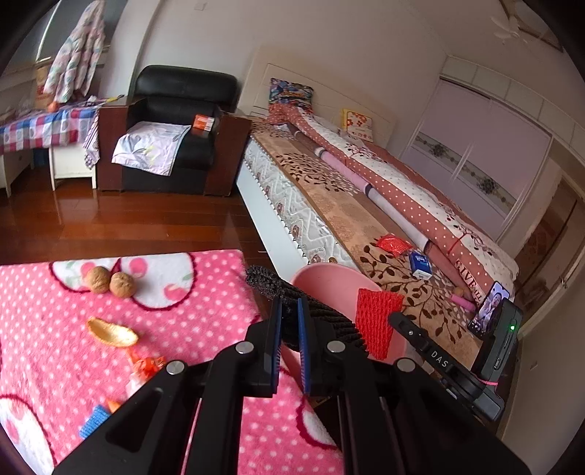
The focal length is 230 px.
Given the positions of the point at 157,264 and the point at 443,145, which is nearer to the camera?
the point at 157,264

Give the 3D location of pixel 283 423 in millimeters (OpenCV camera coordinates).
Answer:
(-9, 197, 196)

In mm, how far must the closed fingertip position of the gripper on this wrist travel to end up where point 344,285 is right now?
322

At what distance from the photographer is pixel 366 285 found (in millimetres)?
418

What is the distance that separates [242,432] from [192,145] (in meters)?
1.309

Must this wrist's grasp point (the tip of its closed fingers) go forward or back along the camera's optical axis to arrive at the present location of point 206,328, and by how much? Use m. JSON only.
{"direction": "forward", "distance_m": 0.129}

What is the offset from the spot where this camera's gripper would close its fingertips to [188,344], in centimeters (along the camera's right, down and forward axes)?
(-12.3, 8.2, 10.4)

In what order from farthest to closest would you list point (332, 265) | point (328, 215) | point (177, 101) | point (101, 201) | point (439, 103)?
point (439, 103)
point (177, 101)
point (101, 201)
point (328, 215)
point (332, 265)

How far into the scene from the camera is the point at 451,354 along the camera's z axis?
0.348m

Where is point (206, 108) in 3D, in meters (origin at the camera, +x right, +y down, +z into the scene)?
(-0.603, -1.001, 1.309)

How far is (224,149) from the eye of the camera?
1.191m

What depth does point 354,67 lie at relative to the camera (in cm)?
158.8

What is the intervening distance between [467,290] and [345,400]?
663mm

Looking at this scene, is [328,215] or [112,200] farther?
[112,200]

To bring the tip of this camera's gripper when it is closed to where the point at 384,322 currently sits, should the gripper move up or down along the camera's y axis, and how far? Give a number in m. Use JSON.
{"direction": "down", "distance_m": 0.061}

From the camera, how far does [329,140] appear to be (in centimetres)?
105.6

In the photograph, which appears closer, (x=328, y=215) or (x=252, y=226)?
(x=328, y=215)

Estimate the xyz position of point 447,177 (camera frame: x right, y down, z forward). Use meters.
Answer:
(1.918, -0.861, 2.178)

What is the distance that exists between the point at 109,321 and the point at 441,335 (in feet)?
1.948

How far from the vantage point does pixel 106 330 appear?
18.4 centimetres

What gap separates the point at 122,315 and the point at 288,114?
1.516 meters

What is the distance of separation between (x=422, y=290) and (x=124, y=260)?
0.617 metres

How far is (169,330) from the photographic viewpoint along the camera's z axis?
0.236 meters

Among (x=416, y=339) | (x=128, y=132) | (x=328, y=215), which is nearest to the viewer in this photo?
(x=416, y=339)

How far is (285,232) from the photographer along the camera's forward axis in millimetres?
899

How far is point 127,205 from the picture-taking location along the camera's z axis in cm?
103.4

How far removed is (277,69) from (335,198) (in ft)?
4.761
